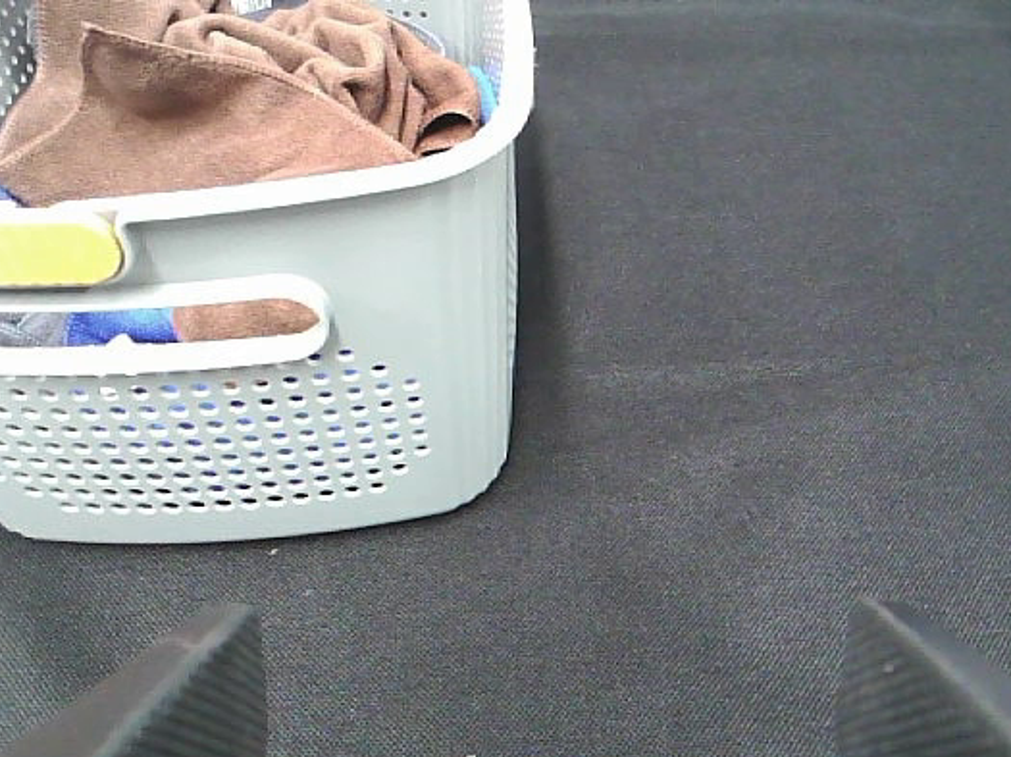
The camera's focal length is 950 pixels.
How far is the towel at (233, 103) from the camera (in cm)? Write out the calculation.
True size ≈ 22.7 cm
Edge pixels: (18, 103), (478, 103)
Size in pixels = 478 - 18 = 460 px
Distance = focal length × true size / size in pixels = 950 × 22.7 / 460 = 46.9 cm
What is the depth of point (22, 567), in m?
0.41
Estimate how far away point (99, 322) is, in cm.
39.7
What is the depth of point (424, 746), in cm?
35.9
